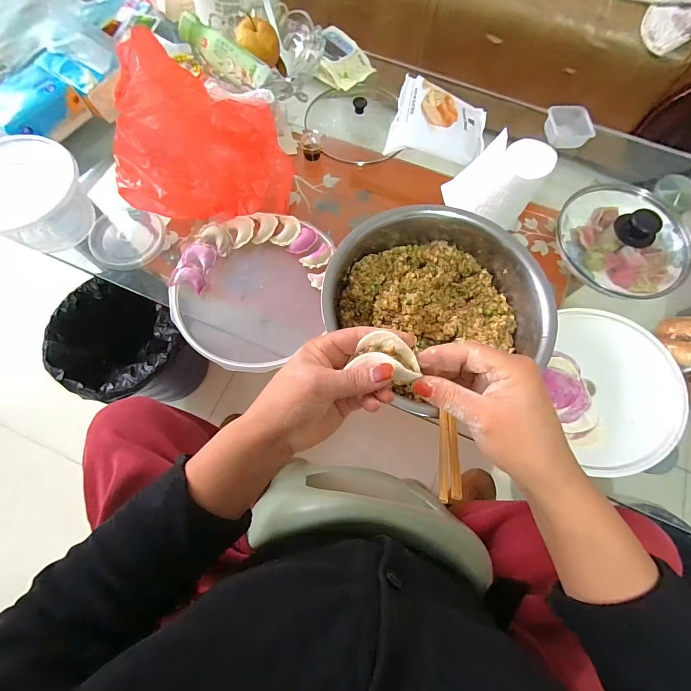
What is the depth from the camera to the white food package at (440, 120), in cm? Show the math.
Edges: (392, 121), (483, 148)
Real size parallel to the image plane ≈ 16.9 cm
Size in the image = sqrt((483 - 392)^2 + (148 - 121)^2) = 95 px
Focal length ≈ 340 px
Distance = focal length * real size / size in the image = 340 * 16.9 / 95 = 60.5 cm
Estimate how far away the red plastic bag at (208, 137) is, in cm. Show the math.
Edges: (147, 29), (148, 212)
Real size parallel to the image plane ≈ 28.7 cm
Size in the image = sqrt((148 - 147)^2 + (212 - 29)^2) = 183 px
Distance = focal length * real size / size in the image = 340 * 28.7 / 183 = 53.3 cm
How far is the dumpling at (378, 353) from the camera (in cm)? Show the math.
Edges: (354, 353), (421, 373)
Real size parallel to the image plane ≈ 5.5 cm
Size in the image = sqrt((421 - 354)^2 + (373 - 353)^2) = 70 px
Distance = focal length * real size / size in the image = 340 * 5.5 / 70 = 26.7 cm
